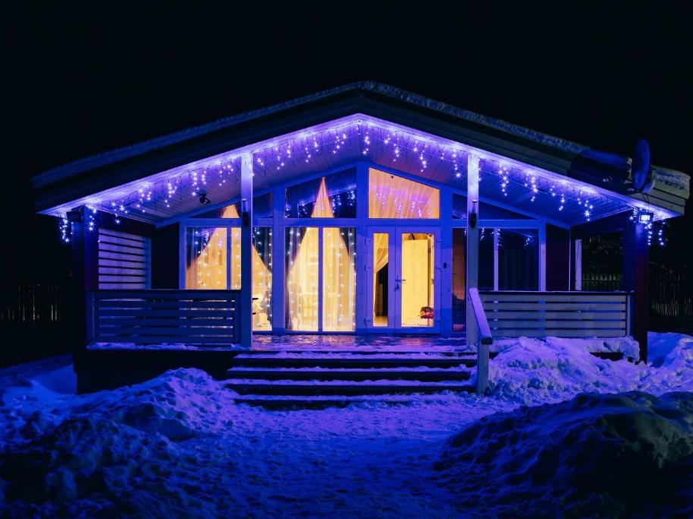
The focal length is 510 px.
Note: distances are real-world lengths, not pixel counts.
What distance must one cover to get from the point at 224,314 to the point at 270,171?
10.5 feet

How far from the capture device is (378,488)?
173 inches

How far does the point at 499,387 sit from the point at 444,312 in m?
3.66

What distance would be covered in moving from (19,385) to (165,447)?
16.6ft

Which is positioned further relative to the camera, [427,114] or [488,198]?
[488,198]

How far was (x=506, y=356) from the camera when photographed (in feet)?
28.6

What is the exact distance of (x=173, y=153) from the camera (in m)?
8.58

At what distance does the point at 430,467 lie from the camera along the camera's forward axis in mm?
4870

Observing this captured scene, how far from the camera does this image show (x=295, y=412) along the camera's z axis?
7.14 meters

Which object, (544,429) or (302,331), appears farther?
(302,331)

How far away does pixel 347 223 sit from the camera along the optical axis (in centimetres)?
1162

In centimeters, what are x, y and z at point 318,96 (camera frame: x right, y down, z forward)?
(-46, -269, 849)

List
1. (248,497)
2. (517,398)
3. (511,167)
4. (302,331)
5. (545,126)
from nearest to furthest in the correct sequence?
(248,497) < (517,398) < (511,167) < (302,331) < (545,126)

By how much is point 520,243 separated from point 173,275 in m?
8.26

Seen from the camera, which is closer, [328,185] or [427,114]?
[427,114]

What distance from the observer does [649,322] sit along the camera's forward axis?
55.3ft

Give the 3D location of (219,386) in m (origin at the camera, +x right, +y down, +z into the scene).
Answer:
(-1.94, 1.94, 7.91)

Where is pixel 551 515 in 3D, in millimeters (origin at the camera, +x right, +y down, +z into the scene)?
(1461, 1829, 3641)

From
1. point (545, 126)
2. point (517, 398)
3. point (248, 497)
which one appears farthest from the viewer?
point (545, 126)

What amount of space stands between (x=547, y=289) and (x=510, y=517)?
8993 millimetres

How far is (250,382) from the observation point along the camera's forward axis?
7962 millimetres

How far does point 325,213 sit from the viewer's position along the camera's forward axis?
1176cm

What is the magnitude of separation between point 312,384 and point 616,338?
18.4 feet
